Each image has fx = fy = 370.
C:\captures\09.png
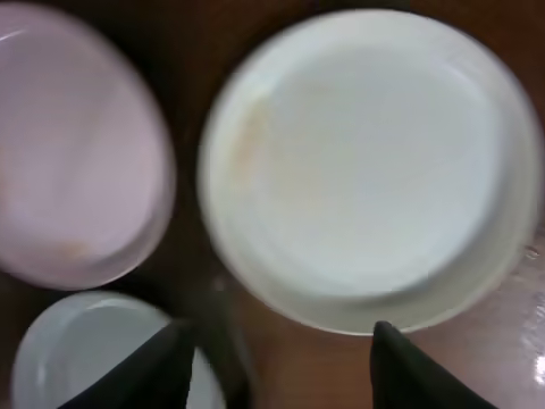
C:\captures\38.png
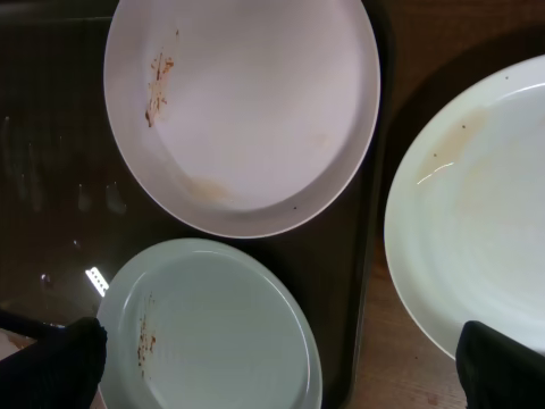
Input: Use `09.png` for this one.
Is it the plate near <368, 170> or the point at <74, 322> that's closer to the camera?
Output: The plate near <368, 170>.
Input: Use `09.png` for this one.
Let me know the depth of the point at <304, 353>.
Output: I'd say 26.3 centimetres.
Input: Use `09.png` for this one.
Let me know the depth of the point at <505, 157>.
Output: Looks like 19.5 centimetres.
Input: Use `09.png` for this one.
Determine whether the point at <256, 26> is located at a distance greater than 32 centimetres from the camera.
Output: no
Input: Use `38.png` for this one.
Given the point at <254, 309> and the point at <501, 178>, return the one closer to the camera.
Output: That's the point at <501, 178>.
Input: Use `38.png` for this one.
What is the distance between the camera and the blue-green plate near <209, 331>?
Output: It's about 29.5 centimetres away.
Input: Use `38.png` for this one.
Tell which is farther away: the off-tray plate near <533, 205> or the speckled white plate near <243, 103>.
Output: It's the speckled white plate.
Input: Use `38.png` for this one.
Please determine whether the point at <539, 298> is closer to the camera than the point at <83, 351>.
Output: no
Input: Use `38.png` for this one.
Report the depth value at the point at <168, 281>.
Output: Estimated at 29.9 centimetres.
